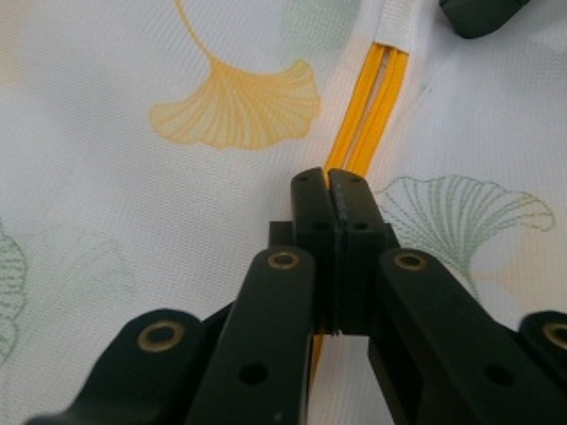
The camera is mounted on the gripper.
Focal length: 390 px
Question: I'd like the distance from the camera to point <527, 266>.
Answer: ~4.5 in

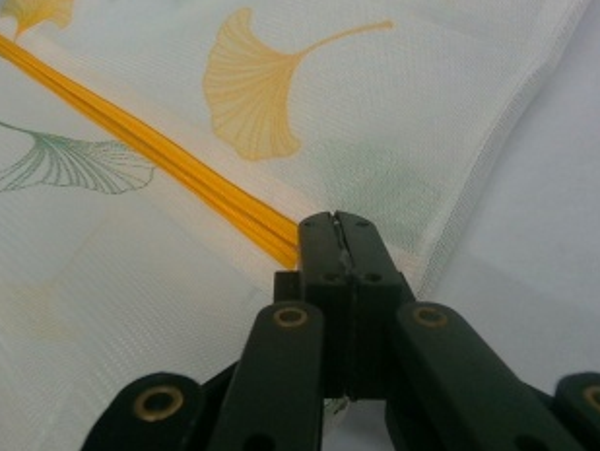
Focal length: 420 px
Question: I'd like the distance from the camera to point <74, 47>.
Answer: ~7.0 in

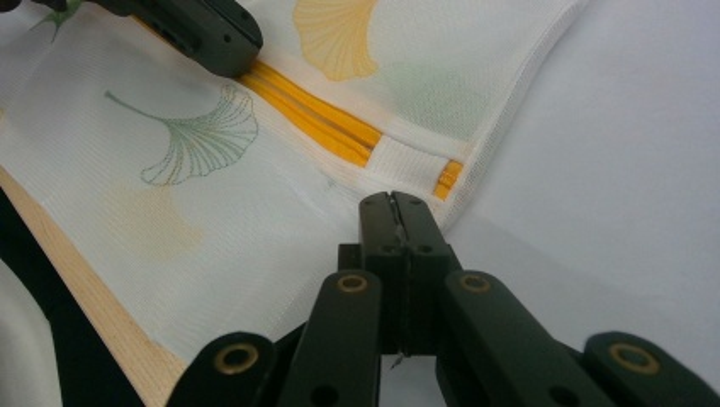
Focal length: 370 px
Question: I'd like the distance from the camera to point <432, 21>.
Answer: ~5.3 in

